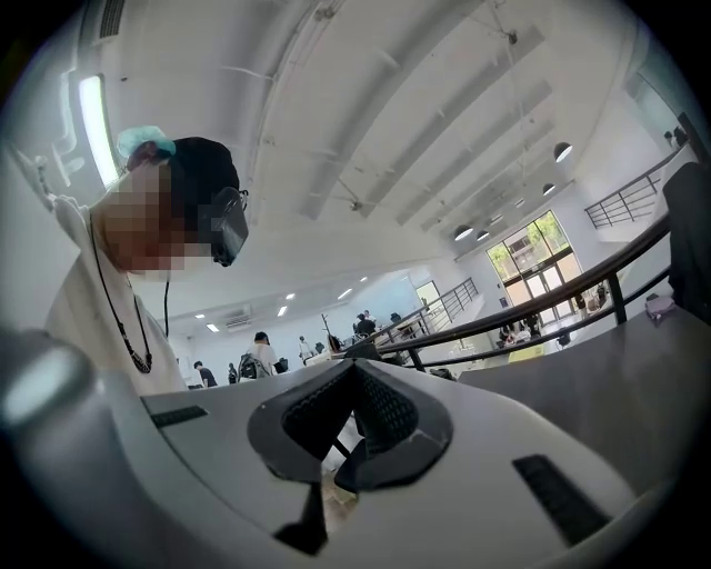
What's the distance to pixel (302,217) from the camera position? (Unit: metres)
About 2.515 metres from the camera.

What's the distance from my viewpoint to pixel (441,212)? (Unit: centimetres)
407.3 centimetres.

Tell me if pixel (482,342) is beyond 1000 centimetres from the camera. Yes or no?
no

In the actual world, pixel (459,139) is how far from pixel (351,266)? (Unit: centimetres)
Roughly 288.9 centimetres in a straight line.

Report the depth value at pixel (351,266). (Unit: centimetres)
Close to 281.9 centimetres.

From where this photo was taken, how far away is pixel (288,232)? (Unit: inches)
I'd estimate 93.0 inches.

